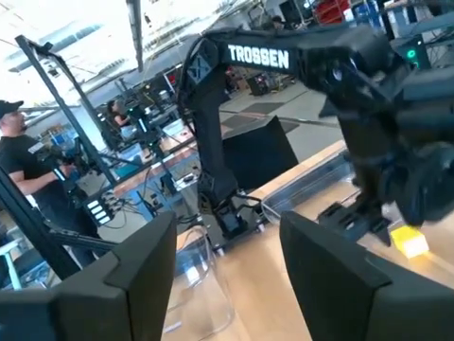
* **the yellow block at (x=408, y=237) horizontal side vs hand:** right
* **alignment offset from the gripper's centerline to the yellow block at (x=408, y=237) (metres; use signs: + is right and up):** (0.28, -0.19)
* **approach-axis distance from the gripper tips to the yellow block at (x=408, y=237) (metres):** 0.27
